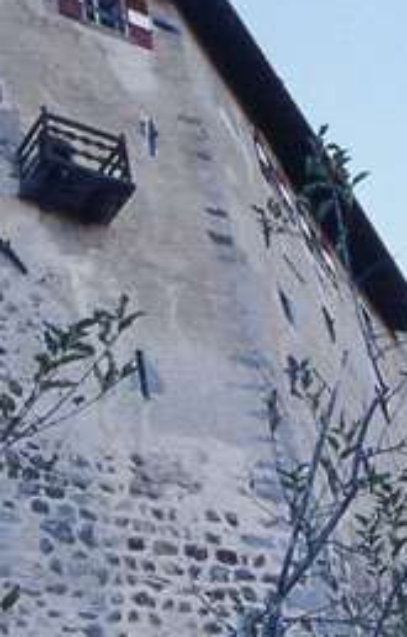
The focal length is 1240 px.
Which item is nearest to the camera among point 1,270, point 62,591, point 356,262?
point 62,591

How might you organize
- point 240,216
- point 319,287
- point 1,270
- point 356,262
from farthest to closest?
point 356,262, point 319,287, point 240,216, point 1,270

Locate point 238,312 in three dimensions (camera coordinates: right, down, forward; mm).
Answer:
(349, -59, 12572)

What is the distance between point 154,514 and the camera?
34.2 feet

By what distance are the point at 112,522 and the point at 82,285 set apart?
8.17 feet

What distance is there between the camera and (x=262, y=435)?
1183 cm

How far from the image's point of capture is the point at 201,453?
11.1m

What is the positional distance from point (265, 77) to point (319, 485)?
269 inches

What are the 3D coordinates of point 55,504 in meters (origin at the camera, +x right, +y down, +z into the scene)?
(-1.20, 1.50, 9.91)

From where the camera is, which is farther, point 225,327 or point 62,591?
point 225,327

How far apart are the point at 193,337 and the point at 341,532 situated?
255 cm

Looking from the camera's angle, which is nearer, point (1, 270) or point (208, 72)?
point (1, 270)

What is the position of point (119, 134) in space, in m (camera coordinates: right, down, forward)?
(-0.89, -1.93, 13.26)

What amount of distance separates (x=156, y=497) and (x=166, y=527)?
0.28 metres

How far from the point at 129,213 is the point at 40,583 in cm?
449

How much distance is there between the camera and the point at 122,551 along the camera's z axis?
1002cm

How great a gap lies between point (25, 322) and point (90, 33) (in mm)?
4708

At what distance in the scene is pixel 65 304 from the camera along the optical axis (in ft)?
37.1

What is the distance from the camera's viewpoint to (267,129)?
17.2 metres

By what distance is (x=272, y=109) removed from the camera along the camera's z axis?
669 inches

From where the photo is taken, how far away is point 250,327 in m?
12.5

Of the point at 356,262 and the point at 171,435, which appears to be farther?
the point at 356,262

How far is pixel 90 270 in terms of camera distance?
11.8m
